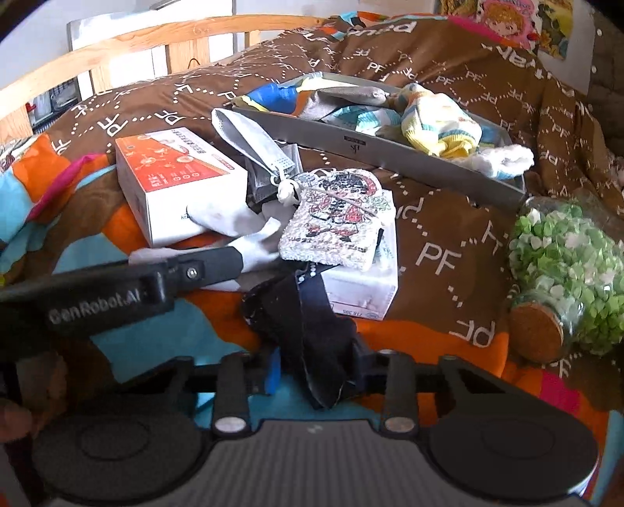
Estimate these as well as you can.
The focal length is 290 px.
Question: Find the distance between the surface at column 335, row 300 and the small white box located at column 362, row 289. Measure in inches.
Answer: 0.7

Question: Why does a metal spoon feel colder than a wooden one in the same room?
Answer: Metal conducts heat away from your hand faster than wood does.

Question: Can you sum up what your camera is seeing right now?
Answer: I see a bed with a colourful patterned cover, holding boxes, a small drawstring pouch, a tray of rolled fabric items and a corked jar, with a black gripper in front.

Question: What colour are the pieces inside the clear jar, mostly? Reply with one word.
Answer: Green

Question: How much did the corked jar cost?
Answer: I can't tell from the photo.

Question: What's the camera depth reading for the surface at column 242, row 131? Measure in inches.
Answer: 7.9

